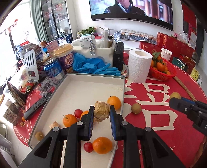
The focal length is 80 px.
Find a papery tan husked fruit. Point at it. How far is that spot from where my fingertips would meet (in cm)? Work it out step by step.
Where the fingertips would meet: pixel (101, 108), depth ≈ 13.1 cm
Papery tan husked fruit: pixel (101, 112), depth ≈ 10.6 cm
Forward = object depth − fingertip depth = 10.6 − 13.1 = -2.5 cm
Right of the fingertips ≈ 0.1 cm
Down from the fingertips ≈ -0.2 cm
Distance = √(forward² + right² + down²) = √((-2.5)² + 0.1² + (-0.2)²) = 2.5 cm
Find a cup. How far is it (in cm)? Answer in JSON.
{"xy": [65, 57], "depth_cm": 24.1}
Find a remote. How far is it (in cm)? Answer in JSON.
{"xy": [37, 107], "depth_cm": 20.3}
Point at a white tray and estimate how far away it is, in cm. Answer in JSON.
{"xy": [90, 85], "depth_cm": 26.6}
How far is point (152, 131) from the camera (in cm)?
5.9
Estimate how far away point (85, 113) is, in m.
0.163
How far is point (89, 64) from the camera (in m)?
0.280
